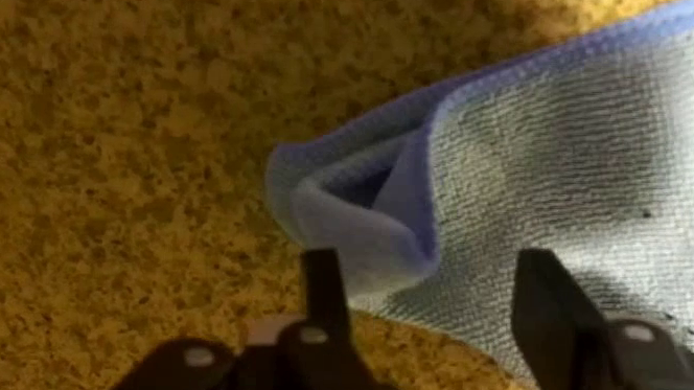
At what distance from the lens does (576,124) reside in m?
0.191

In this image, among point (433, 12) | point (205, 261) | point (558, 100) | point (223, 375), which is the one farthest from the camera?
point (205, 261)

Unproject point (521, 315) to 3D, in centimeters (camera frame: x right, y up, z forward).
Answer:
(3.8, -2.6, 16.8)

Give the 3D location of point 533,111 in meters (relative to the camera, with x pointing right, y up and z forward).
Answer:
(0.046, 0.020, 0.194)

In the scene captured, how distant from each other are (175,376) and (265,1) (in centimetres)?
13.7

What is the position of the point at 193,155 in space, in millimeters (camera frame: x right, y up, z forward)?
(-48, 12, 237)

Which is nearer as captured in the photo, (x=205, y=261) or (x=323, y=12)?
(x=323, y=12)

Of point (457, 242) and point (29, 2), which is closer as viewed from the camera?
point (457, 242)

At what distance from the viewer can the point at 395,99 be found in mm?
207

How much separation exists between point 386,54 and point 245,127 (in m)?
0.047

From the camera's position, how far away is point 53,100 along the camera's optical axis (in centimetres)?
23.8

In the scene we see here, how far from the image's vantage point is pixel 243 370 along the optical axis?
122 millimetres

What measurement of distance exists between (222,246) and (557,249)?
0.341ft

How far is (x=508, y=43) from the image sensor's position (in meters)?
0.215

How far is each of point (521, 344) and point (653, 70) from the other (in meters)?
0.069

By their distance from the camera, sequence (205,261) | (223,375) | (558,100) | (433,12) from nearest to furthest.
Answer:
(223,375), (558,100), (433,12), (205,261)

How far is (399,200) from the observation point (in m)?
0.190

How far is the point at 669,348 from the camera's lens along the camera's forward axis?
12.7cm

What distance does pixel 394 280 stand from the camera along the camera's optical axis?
0.185m

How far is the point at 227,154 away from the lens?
9.27 inches

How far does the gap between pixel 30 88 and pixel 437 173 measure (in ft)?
0.433

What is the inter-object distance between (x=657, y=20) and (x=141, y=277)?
0.170 m
